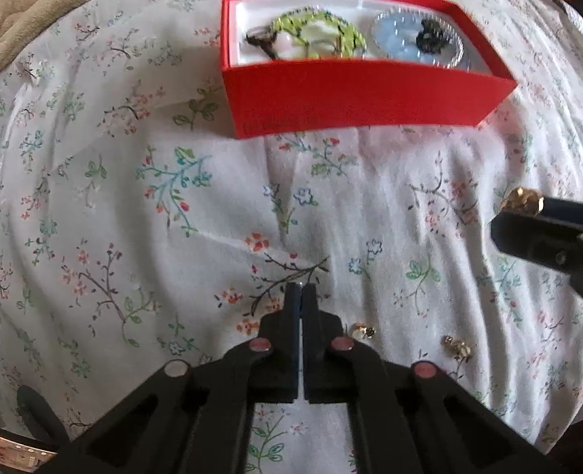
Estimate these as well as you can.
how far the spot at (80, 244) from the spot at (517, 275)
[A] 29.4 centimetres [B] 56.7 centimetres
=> A
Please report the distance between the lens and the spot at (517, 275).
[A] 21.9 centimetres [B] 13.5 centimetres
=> B
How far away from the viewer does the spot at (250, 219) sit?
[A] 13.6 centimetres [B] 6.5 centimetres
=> A
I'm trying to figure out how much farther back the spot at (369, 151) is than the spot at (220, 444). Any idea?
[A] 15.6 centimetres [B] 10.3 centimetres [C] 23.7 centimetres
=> B
